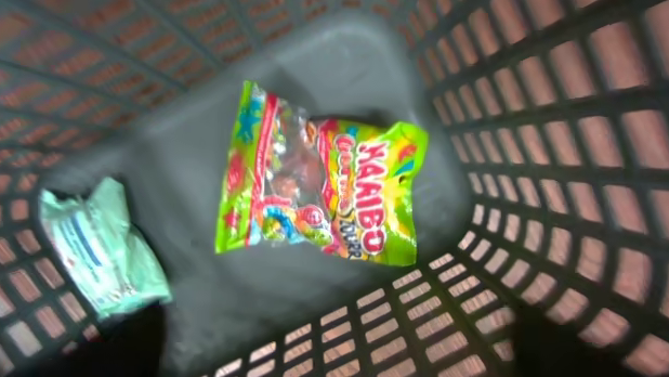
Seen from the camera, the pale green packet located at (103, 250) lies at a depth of 28.2 centimeters.
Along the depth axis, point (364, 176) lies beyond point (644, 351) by 13.3 centimeters.
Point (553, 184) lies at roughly 20.2 centimeters from the camera.
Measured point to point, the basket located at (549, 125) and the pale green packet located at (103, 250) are 32.6 centimeters apart.
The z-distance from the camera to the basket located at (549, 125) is 18.1 centimeters.
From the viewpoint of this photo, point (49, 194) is 30.1 centimeters away.
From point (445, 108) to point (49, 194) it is 34.3 centimeters.
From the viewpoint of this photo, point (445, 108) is 28.0 centimeters away.
